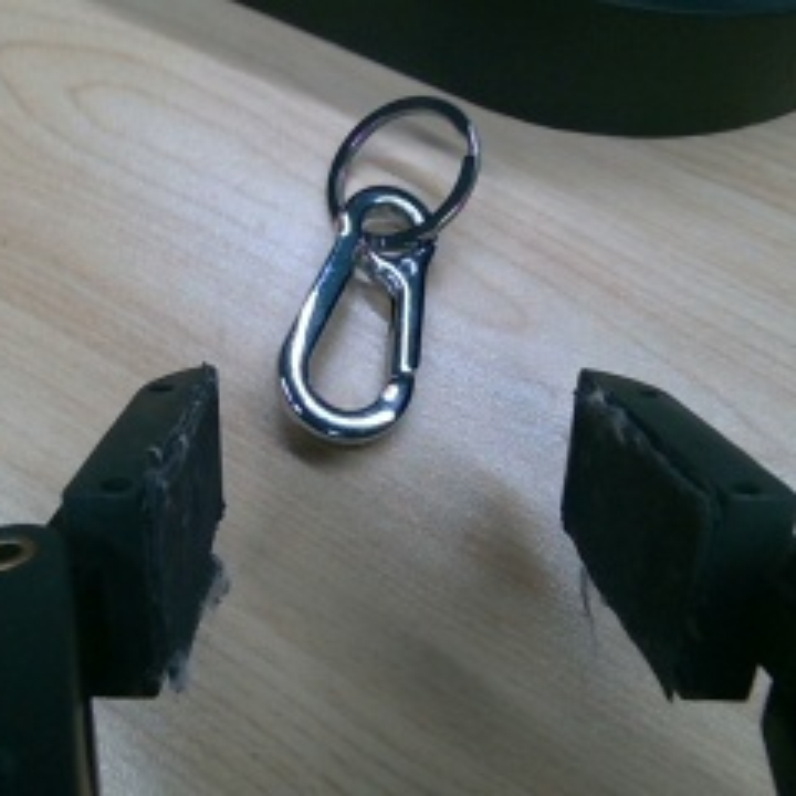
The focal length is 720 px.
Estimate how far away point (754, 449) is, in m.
0.122
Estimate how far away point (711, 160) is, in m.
0.143
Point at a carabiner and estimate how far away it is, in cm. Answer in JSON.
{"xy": [346, 426], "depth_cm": 11.6}
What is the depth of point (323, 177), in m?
0.141
